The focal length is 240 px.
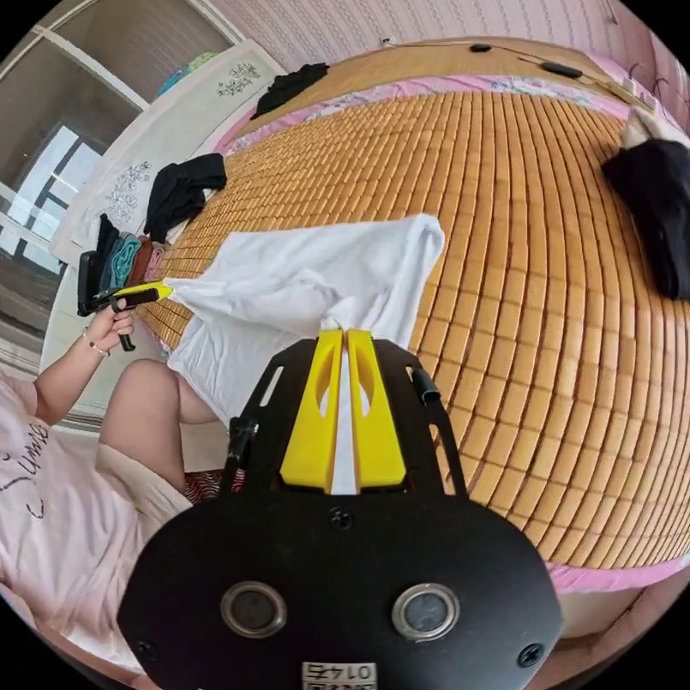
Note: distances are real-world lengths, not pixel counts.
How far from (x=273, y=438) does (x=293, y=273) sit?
30.8 centimetres

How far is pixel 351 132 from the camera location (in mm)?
427

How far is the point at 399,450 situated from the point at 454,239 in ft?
0.888

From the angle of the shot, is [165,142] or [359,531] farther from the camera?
[165,142]

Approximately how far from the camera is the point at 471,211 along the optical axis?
25.5 centimetres

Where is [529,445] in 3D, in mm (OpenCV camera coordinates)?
(165, 92, 170)

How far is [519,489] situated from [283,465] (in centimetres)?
22.3

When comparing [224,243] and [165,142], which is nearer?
[224,243]

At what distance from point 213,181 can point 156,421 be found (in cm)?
73.1

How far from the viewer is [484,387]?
203 mm

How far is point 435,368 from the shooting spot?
0.228m

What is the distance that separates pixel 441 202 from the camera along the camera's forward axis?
0.280 meters

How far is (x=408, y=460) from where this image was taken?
0.064m

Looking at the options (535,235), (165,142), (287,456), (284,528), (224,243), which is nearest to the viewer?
(284,528)

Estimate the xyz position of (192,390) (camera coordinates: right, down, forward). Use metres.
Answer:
(-0.343, 0.107, 0.476)

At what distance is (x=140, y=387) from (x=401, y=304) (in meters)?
0.566

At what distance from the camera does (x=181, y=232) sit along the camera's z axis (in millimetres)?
694

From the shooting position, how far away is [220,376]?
357mm

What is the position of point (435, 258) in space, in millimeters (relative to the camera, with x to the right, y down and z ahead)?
(104, -98, 254)

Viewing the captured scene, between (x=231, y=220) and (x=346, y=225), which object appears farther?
(x=231, y=220)

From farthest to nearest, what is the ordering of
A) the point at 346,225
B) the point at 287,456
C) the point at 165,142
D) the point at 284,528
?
the point at 165,142
the point at 346,225
the point at 287,456
the point at 284,528

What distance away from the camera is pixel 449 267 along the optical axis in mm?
248

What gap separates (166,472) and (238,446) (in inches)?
17.44
